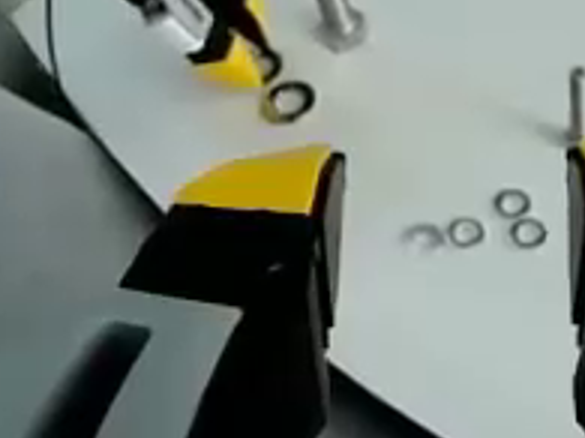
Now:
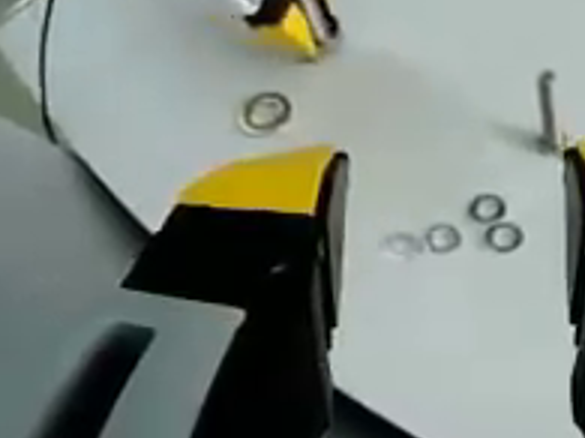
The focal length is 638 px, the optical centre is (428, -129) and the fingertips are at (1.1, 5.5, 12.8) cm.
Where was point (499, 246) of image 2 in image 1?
[522, 242]
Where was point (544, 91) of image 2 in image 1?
[574, 87]
